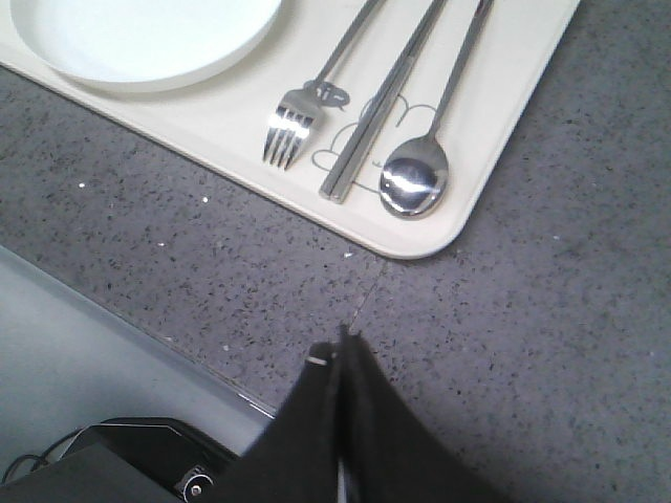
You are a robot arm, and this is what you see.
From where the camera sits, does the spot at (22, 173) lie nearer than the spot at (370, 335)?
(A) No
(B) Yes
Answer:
A
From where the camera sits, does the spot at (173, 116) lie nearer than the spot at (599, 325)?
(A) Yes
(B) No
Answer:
B
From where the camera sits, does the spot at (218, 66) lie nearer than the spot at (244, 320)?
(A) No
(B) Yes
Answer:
A
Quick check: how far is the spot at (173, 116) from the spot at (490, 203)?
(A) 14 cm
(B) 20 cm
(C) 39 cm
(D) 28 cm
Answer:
B
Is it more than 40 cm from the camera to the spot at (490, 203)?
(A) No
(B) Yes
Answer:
A
